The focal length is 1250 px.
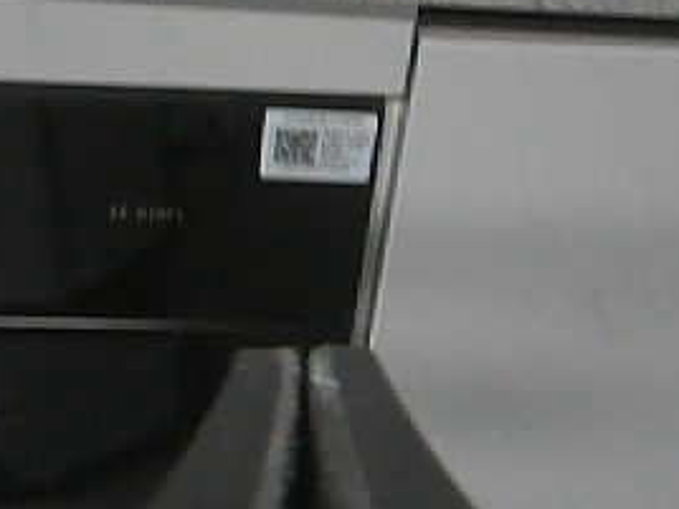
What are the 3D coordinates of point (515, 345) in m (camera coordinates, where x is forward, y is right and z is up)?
(0.516, 0.071, -0.037)

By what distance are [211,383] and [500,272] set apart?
0.129 metres

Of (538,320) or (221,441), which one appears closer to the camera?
(221,441)

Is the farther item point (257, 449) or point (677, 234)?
point (677, 234)

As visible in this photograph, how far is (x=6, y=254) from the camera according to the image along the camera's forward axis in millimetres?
467

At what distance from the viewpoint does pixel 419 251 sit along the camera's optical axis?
477 millimetres

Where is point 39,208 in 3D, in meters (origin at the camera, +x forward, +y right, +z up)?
(0.453, -0.109, 0.017)

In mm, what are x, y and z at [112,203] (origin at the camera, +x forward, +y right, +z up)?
(453, -82, 18)

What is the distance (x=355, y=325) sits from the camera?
505mm

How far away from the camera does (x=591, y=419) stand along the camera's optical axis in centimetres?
55.0

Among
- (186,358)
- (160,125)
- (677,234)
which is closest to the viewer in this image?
(160,125)

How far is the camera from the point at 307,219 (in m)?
0.465

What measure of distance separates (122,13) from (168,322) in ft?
0.479

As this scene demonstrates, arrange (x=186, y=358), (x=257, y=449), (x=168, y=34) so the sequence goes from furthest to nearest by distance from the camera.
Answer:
(x=186, y=358), (x=168, y=34), (x=257, y=449)

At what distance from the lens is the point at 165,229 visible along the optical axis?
1.521 ft

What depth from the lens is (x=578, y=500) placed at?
1.929ft

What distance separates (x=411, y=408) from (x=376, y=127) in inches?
5.94

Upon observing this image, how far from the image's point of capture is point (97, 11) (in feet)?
1.292

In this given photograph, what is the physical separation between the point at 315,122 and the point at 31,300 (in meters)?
0.137

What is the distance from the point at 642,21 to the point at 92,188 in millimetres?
200

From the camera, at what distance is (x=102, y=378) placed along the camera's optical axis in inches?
20.35

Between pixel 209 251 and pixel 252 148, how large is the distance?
52 mm

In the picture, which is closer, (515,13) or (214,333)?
(515,13)
